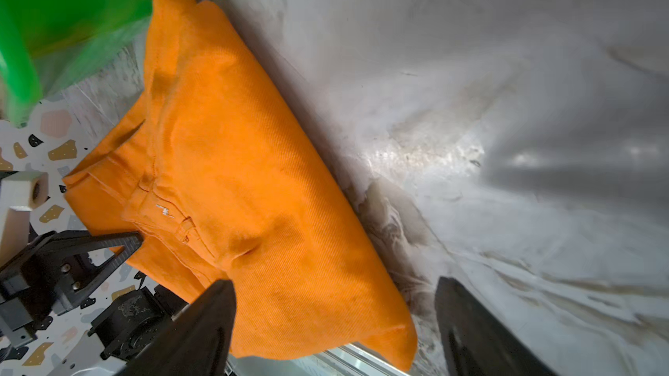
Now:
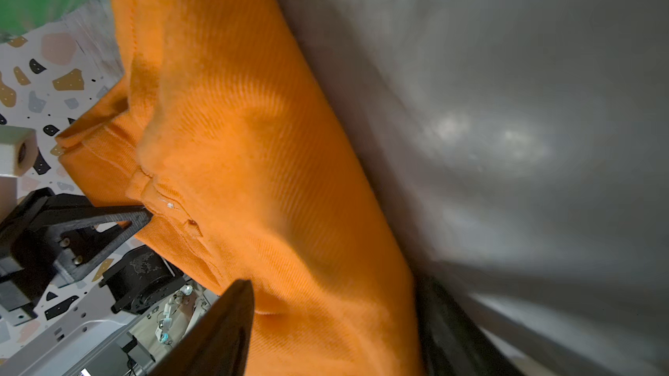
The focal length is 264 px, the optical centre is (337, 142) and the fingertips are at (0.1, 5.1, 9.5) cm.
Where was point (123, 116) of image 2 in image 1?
[124, 145]
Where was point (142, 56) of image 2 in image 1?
[161, 69]
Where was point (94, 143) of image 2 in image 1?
[98, 172]
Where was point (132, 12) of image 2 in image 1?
[158, 41]
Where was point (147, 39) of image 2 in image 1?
[165, 57]
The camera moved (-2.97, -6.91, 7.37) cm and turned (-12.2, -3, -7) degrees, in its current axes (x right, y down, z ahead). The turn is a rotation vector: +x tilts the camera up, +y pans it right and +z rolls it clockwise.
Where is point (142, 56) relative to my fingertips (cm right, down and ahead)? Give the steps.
Match in image 1: (161, 69)
Lens distortion: small, but non-square pixels can throw off triangulation
Estimated depth ≈ 10.2 cm
Right of the camera ≈ -7.5 cm
Down from the camera ≈ -3.1 cm
From the fingertips = (right, down, depth) − fingertips = (-7.5, -3.1, 10.2) − (0.1, 5.1, 9.5) = (-7.6, -8.2, 0.7) cm
Would closing now pinch that exact spot? no
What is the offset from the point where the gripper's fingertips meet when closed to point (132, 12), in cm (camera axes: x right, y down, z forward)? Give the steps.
Match in image 1: (158, 41)
Lens distortion: small, but non-square pixels can throw off triangulation
Estimated depth ≈ 9.0 cm
Right of the camera ≈ -7.0 cm
Down from the camera ≈ -4.1 cm
From the fingertips = (right, down, depth) − fingertips = (-7.0, -4.1, 9.0) − (0.1, 5.1, 9.5) = (-7.1, -9.2, -0.5) cm
Would closing now pinch that exact spot? no
